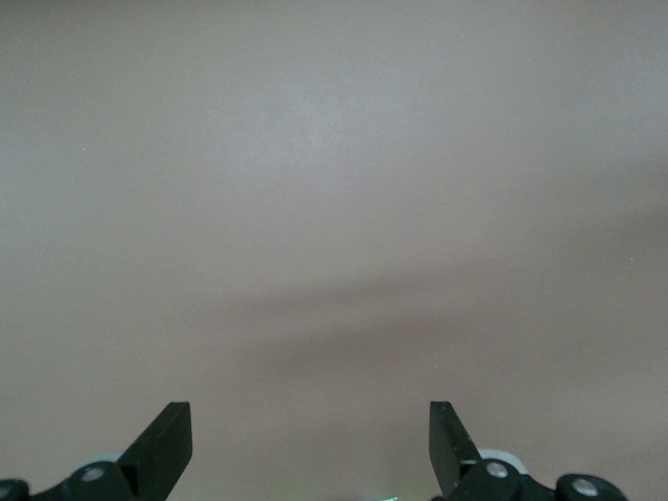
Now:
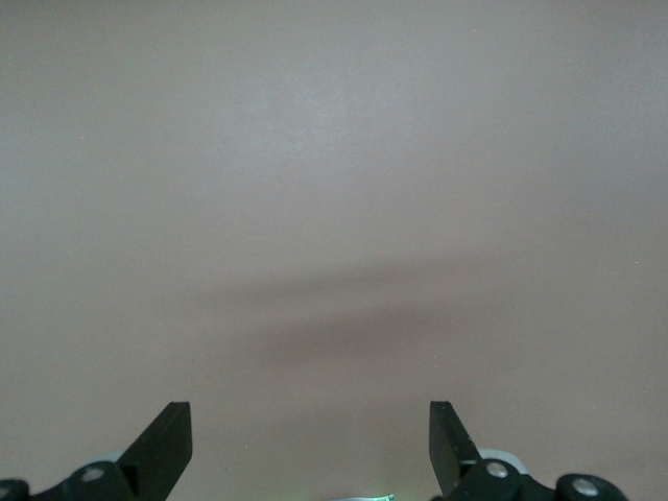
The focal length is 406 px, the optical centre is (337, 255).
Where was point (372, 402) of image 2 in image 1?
[373, 404]
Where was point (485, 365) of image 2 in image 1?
[485, 365]
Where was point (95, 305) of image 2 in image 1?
[97, 312]
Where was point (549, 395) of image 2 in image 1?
[549, 394]
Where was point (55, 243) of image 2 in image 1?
[58, 252]
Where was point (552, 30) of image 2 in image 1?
[540, 35]
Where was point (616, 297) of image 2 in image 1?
[612, 295]
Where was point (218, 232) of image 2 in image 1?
[218, 238]
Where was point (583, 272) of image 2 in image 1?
[579, 271]
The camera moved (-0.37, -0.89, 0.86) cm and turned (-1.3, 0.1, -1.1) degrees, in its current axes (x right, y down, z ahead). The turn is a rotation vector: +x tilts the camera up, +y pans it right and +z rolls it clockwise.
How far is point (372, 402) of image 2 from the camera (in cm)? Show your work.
In image 1: (373, 404)
Lens distortion: small
Without the rotation = (373, 404) rotated by (1.3, -0.1, 1.1) degrees = (369, 394)
Shift in y = 394 - 402 = -8 px, too small to triangulate
Depth by eye ~ 65.0 cm
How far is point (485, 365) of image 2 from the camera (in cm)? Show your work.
In image 1: (485, 365)
Lens distortion: small
Without the rotation = (485, 365) rotated by (1.3, -0.1, 1.1) degrees = (481, 358)
Shift in y = 358 - 365 = -7 px, too small to triangulate
Depth by eye ~ 64.0 cm
